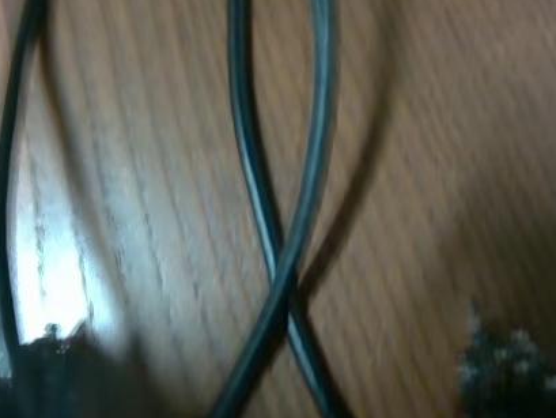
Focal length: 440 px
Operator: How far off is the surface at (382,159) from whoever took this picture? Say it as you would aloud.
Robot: One hundred ten millimetres.
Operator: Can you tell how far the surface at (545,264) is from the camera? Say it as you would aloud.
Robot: One hundred seven millimetres.
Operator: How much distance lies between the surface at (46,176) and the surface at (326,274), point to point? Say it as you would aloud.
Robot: Seventy-two millimetres.
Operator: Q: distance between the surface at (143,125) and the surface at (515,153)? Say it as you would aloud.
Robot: Ninety-two millimetres.
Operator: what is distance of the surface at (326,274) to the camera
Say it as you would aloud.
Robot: One hundred four millimetres.
